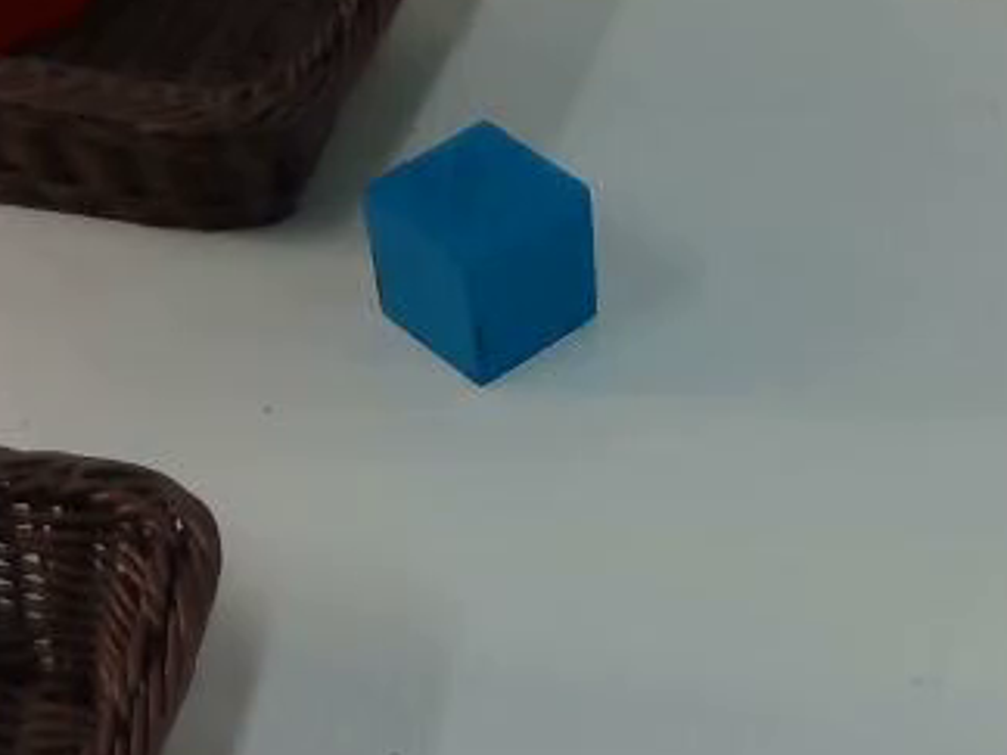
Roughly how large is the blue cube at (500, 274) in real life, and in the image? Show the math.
Real size ~ 6.6 cm
Edges: (427, 152), (544, 347)
Size in the image = sqrt((544 - 427)**2 + (347 - 152)**2) = 227 px
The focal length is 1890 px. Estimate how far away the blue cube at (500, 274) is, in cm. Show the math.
Depth = focal length * real size / size in the image = 1890 * 6.6 / 227 = 55.0 cm
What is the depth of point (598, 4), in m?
0.710
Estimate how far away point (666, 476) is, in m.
0.546
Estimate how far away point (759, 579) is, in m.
0.520
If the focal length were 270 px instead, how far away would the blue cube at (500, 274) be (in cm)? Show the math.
Depth = focal length * real size / size in the image = 270 * 6.6 / 227 = 7.9 cm
